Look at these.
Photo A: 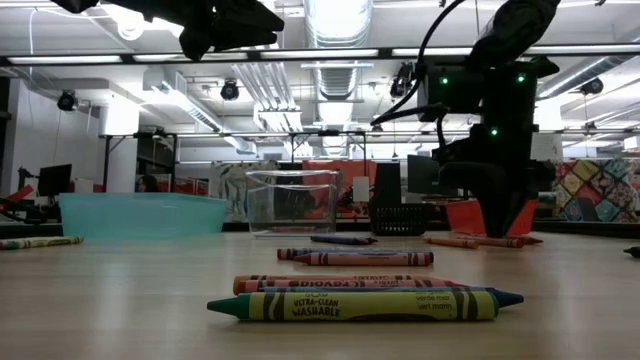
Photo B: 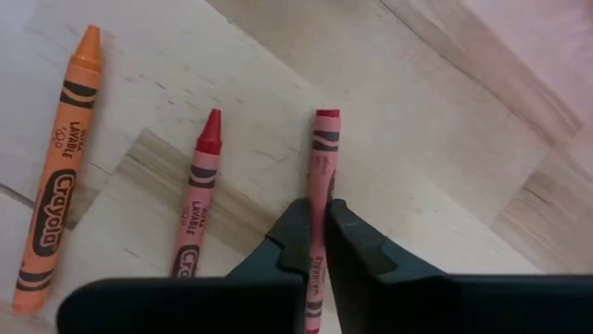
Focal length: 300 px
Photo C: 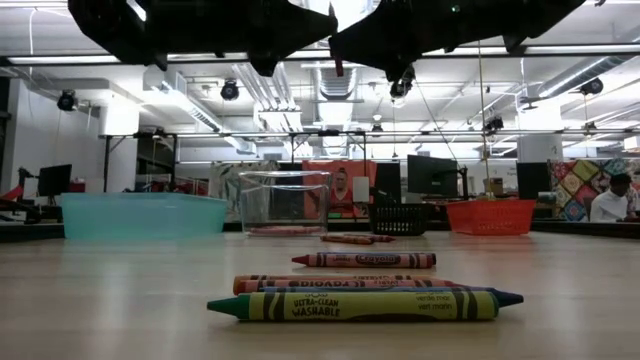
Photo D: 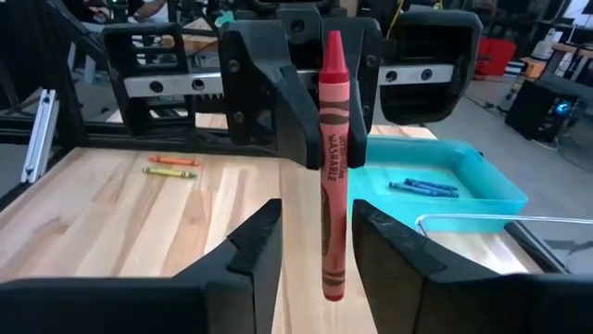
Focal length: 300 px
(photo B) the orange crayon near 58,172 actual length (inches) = 3
